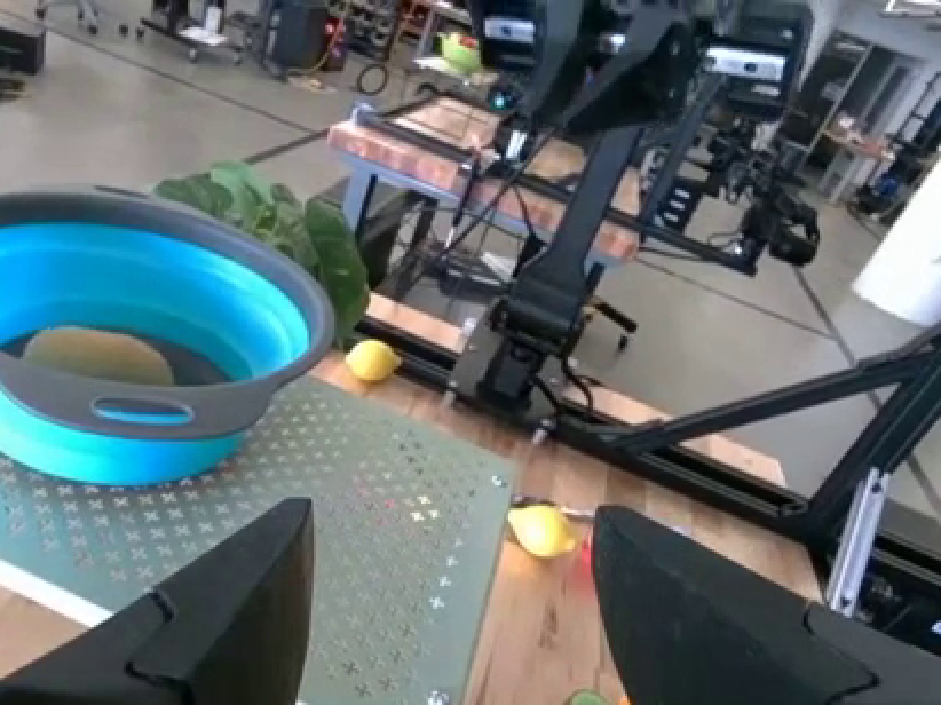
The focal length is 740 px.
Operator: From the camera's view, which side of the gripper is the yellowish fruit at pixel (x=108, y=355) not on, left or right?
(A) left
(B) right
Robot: B
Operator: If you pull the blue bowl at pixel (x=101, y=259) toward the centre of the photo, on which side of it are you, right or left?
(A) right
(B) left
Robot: A
